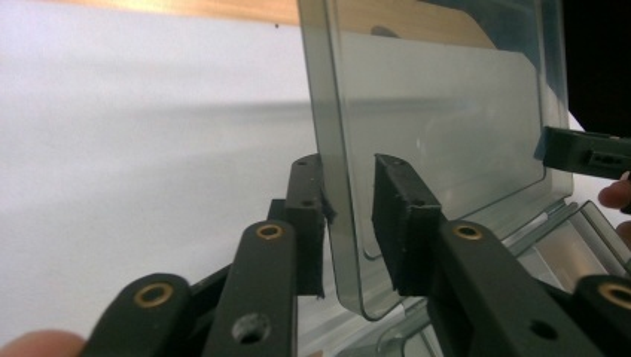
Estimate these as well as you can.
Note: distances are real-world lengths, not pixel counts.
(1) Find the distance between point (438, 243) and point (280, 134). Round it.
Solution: 11 centimetres
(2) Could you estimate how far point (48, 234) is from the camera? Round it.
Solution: 10 centimetres
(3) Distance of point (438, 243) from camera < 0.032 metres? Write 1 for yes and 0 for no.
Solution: 0
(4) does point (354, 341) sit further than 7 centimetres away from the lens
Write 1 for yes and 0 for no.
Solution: 1
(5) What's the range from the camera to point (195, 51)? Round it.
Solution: 16 centimetres
